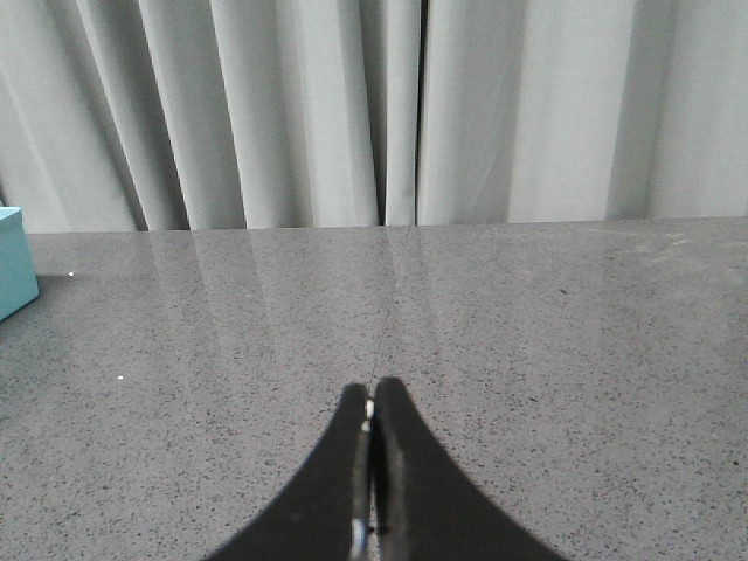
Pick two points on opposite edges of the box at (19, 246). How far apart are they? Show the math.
Actual size ≈ 10.6 cm
Edges: (19, 208), (19, 307)
Apparent size = 307 − 208 = 99 px
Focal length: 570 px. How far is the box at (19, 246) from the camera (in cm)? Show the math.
Distance from the camera = focal length × actual size ÷ apparent size = 570 × 10.6 ÷ 99 = 61.0 cm
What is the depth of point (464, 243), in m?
0.688
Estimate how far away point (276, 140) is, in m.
0.768
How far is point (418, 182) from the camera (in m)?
0.743
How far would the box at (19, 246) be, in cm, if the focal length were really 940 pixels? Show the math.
Distance from the camera = focal length × actual size ÷ apparent size = 940 × 10.6 ÷ 99 = 100.6 cm
